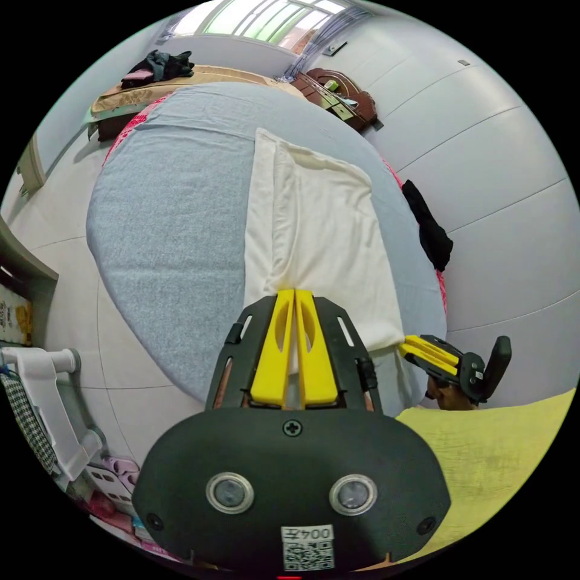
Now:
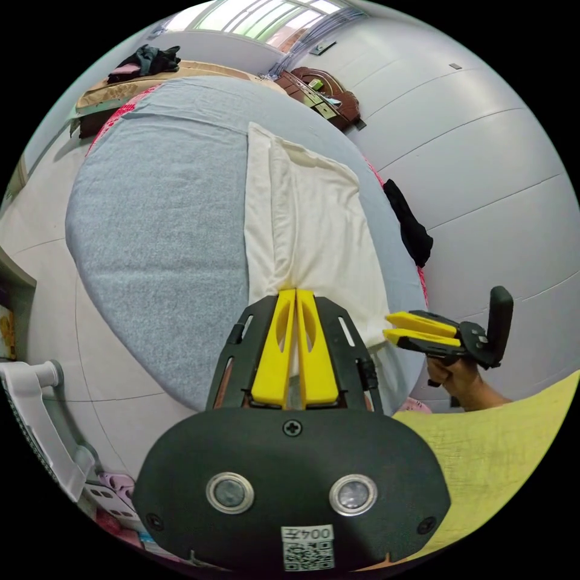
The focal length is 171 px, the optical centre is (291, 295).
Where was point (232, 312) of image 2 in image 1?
[229, 308]
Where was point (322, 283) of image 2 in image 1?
[322, 283]
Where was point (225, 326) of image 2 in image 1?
[221, 321]
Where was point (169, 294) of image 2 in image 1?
[173, 290]
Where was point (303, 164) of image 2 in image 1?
[310, 167]
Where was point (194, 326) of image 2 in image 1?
[193, 319]
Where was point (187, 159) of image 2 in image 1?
[195, 168]
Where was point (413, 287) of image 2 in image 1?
[430, 293]
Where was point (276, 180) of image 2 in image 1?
[278, 184]
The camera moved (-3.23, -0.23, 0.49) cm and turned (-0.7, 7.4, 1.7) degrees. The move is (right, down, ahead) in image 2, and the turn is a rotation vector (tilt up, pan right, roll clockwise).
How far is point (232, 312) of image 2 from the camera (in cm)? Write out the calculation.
Same point in image 1: (229, 308)
Lens distortion: small
With the camera's turn undone = (229, 308) rotated by (0.7, -7.4, -1.7) degrees = (203, 309)
Shift in x = 203 − 232 = -29 px
Pixels from centre = 203 − 291 = -88 px
Depth = (focal length × move right − pixels from centre × move ahead) / shift = (171 × (-3.23) − (-88) × 0.49) / (-29) = (-552.33 − (-43.12)) / (-29) = -509.21 / (-29) = 17.6 cm
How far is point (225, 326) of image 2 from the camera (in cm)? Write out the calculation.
Same point in image 1: (221, 321)
Lens distortion: small
With the camera's turn undone = (221, 321) rotated by (0.7, -7.4, -1.7) degrees = (195, 323)
Shift in x = 195 − 225 = -30 px
Pixels from centre = 195 − 291 = -96 px
Depth = (focal length × move right − pixels from centre × move ahead) / shift = (171 × (-3.23) − (-96) × 0.49) / (-30) = (-552.33 − (-47.04)) / (-30) = -505.29 / (-30) = 16.8 cm
